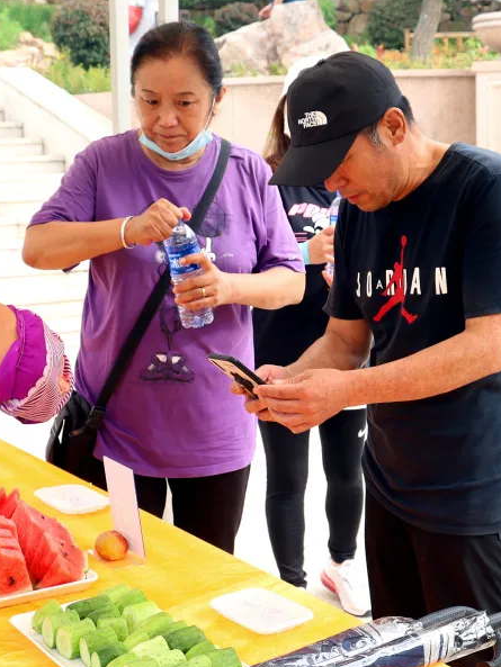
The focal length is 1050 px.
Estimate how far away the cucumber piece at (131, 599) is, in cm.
181.5
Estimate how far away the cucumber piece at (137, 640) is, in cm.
165.5
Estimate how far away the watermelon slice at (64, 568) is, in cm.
198.0
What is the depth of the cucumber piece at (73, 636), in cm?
167.6
